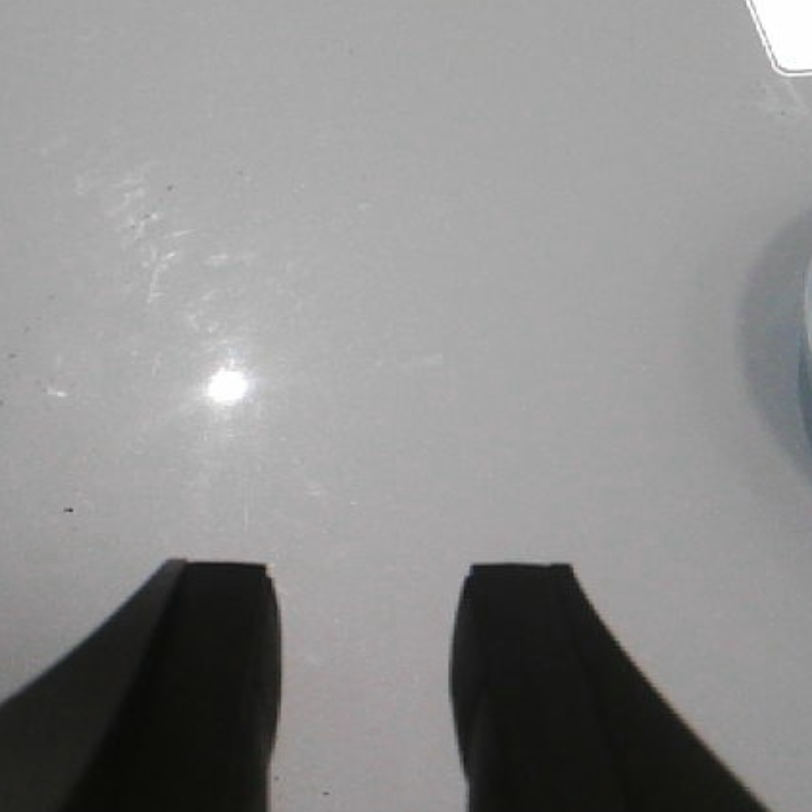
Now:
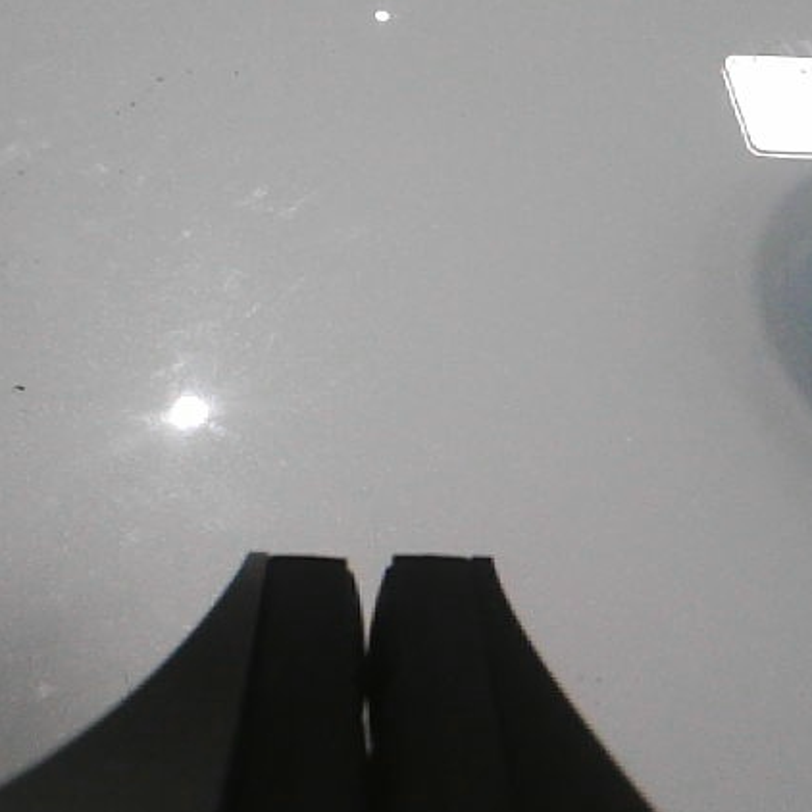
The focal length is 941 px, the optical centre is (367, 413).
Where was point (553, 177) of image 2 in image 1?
[547, 246]
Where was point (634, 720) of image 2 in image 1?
hidden
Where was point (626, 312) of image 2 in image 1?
[617, 378]
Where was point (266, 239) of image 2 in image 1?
[285, 330]
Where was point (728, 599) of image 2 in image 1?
[712, 652]
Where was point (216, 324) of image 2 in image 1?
[244, 417]
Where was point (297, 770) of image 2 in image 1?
on the gripper
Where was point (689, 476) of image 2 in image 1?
[677, 536]
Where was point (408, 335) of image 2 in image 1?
[417, 415]
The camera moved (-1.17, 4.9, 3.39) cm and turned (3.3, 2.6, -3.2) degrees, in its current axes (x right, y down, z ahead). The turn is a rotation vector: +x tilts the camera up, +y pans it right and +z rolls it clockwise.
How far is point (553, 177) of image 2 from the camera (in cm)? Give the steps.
In image 1: (547, 246)
Lens distortion: small
Without the rotation = (547, 246) rotated by (-3.3, -2.6, 3.2) degrees = (509, 311)
Disparity in y = 311 - 177 = 134 px
Pixels from centre = 311 - 413 = -102 px
Depth = (focal length * move down - pixels from centre * move ahead) / disparity = (941 * 4.9 - (-102) * 3.39) / 134 = (4610.9 - (-345.78)) / 134 = 4956.68 / 134 = 37.0 cm
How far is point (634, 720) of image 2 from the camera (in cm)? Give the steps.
In image 1: hidden, so can't triangulate
Estimated depth ~ 26.4 cm
